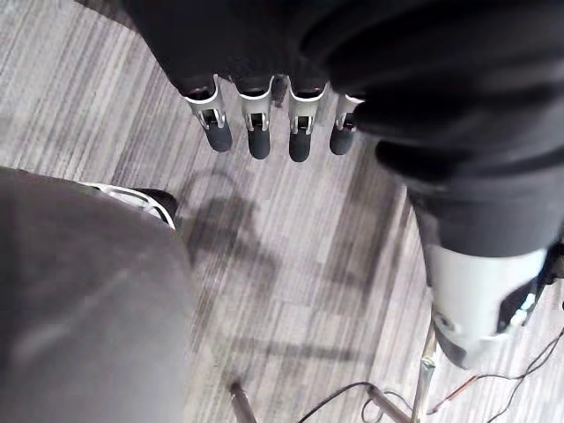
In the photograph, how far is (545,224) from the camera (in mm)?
67

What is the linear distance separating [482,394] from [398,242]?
0.675m

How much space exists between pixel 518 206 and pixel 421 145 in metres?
0.027

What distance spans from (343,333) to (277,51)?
76.3 cm

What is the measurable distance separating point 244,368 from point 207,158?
0.503m

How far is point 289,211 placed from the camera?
67.1 centimetres

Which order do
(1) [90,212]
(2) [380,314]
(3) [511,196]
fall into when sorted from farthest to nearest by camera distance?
(2) [380,314]
(1) [90,212]
(3) [511,196]

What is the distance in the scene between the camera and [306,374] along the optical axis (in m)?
0.698

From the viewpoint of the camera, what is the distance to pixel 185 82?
104 millimetres

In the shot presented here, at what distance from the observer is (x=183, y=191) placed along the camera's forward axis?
0.582m

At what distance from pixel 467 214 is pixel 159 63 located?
0.343 ft

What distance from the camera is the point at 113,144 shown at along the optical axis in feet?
1.756

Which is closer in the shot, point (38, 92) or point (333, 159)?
point (38, 92)

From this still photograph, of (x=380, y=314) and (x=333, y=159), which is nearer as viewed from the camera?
(x=333, y=159)

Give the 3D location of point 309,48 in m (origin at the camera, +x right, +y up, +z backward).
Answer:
(0.005, 0.043, -0.067)

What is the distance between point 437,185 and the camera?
66mm

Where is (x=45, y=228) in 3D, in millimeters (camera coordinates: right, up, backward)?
(-80, -2, -87)

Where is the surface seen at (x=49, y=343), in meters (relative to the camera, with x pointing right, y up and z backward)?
(-0.062, -0.032, -0.069)

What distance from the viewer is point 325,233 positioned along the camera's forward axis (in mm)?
709

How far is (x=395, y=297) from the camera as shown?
0.793 m

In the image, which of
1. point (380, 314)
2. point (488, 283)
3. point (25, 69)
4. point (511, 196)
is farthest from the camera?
point (380, 314)

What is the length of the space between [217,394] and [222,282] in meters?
0.261

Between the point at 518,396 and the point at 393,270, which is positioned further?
the point at 518,396
